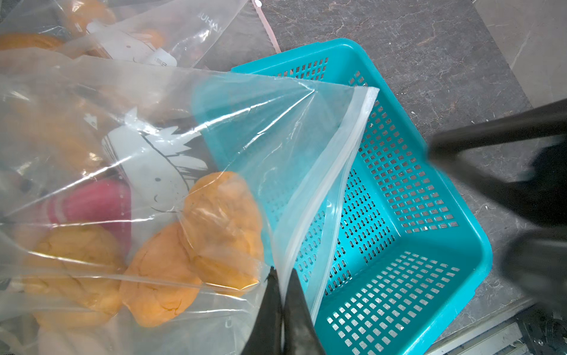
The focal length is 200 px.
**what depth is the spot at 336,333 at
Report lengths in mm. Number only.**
241

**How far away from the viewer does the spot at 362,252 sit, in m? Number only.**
0.326

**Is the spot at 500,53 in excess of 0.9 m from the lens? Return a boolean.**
False

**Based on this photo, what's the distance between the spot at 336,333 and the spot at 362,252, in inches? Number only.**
4.8

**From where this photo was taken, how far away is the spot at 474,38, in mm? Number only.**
544

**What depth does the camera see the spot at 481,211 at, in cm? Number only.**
39.8

